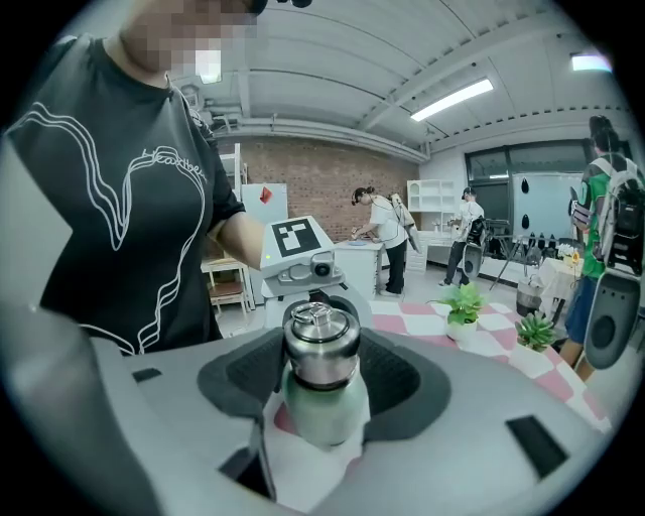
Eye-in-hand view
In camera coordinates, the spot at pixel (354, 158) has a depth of 2.565 m.
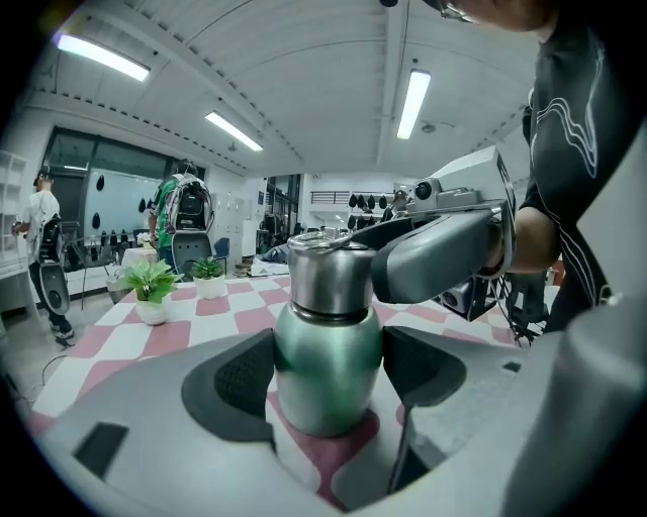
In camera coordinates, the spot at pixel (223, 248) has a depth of 3.007 m.
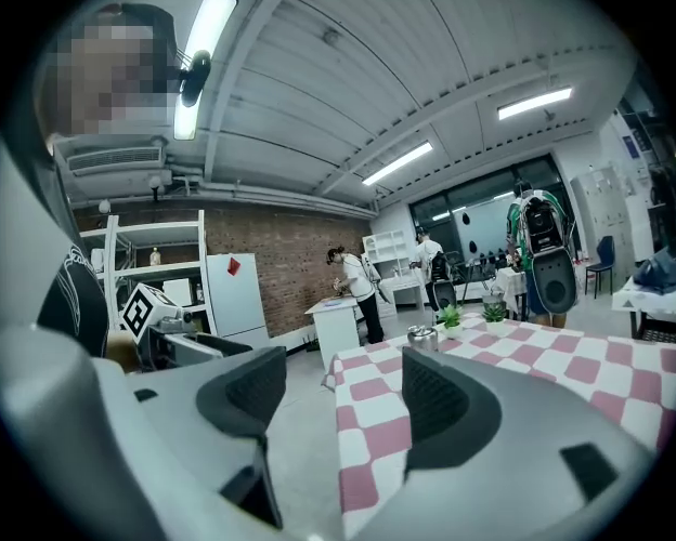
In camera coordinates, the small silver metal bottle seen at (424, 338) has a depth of 0.237 m.
